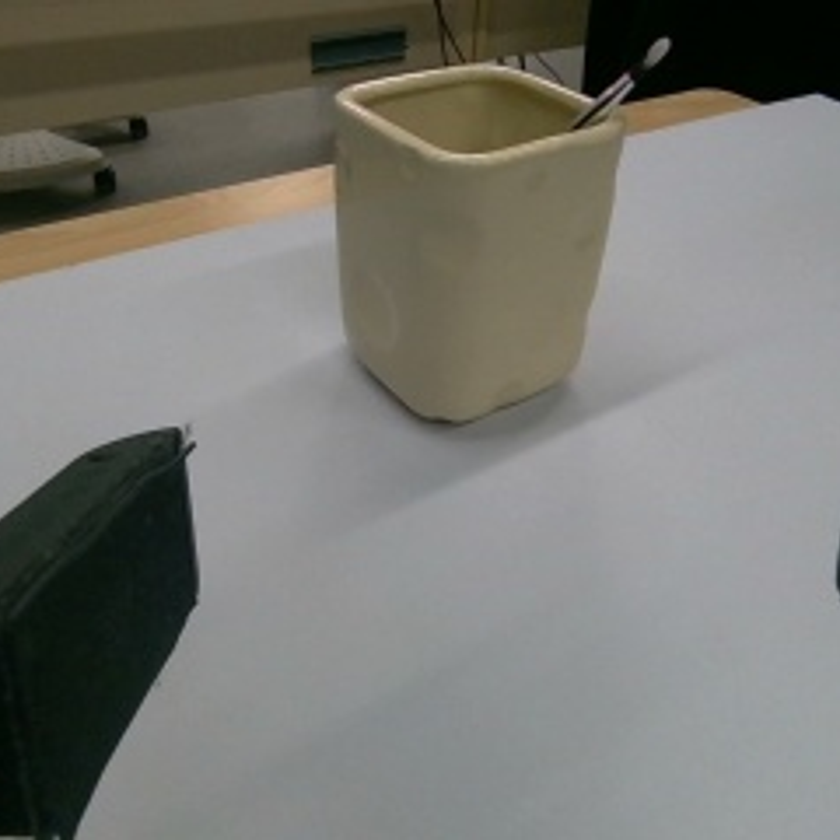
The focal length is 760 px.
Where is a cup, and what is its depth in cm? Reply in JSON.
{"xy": [477, 239], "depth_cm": 23.5}
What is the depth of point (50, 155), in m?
1.674
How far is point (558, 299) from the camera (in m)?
0.273
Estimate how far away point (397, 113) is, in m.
0.278
